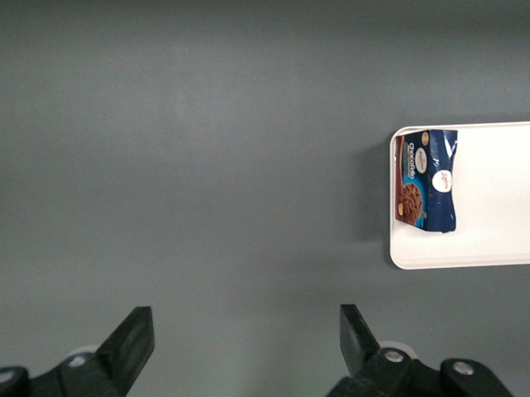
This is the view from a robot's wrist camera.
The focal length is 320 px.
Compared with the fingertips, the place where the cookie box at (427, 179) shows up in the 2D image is higher.
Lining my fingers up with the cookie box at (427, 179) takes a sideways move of 24.3 centimeters right.
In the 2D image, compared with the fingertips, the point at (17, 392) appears lower.
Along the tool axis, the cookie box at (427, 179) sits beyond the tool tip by 30.3 centimeters.
